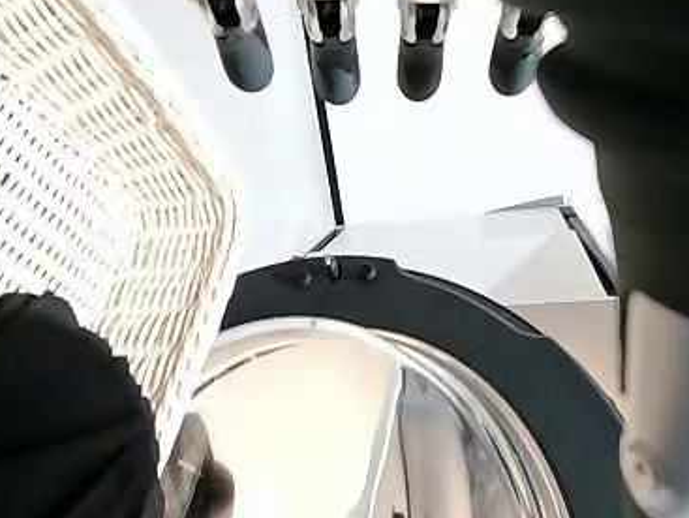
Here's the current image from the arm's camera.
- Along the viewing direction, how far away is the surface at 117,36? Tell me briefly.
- Depth: 26.4 cm.
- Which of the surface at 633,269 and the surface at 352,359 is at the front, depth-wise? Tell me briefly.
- The surface at 633,269 sits closer.
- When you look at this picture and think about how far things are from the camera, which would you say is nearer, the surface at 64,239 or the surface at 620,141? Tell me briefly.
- That would be the surface at 620,141.
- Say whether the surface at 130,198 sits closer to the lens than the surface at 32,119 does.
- No.
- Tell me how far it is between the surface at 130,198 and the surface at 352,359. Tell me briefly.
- Approximately 18.3 cm.
